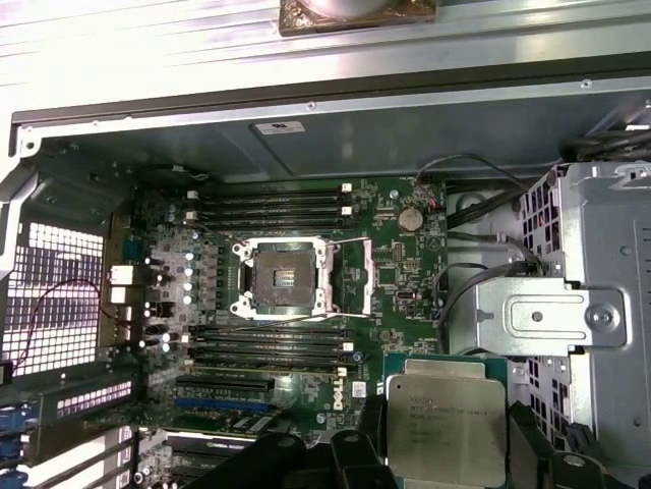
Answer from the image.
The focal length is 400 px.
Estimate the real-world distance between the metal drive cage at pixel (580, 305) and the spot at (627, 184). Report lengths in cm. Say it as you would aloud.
seven centimetres

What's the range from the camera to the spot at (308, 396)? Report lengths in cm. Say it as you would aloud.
thirty-three centimetres

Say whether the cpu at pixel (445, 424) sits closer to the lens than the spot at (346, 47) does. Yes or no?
yes

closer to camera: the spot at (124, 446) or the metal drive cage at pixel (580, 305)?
the metal drive cage at pixel (580, 305)

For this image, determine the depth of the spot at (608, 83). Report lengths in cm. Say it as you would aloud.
twenty centimetres

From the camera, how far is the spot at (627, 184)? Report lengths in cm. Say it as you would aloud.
twenty-one centimetres

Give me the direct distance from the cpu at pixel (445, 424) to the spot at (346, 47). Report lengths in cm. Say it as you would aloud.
thirty-six centimetres

